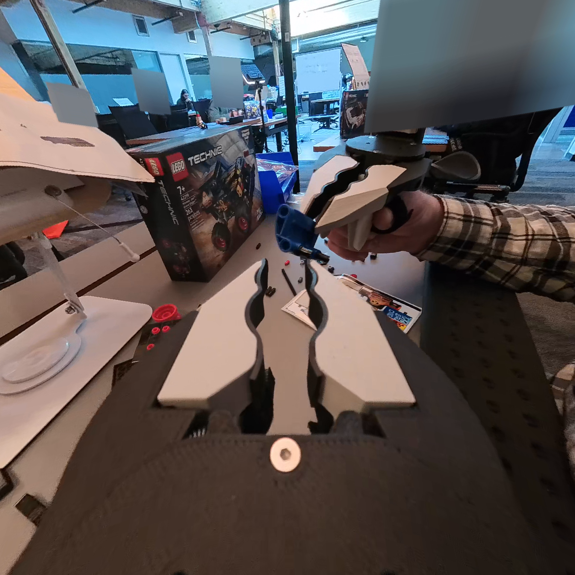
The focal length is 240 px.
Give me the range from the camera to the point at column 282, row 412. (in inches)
~8.8 in

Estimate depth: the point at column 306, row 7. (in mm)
~4855 mm

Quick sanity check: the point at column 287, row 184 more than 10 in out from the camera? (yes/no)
yes

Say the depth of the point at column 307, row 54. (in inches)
~180.1 in

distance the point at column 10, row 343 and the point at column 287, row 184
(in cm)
~57.7 cm

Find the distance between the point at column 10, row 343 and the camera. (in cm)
~31.9 cm

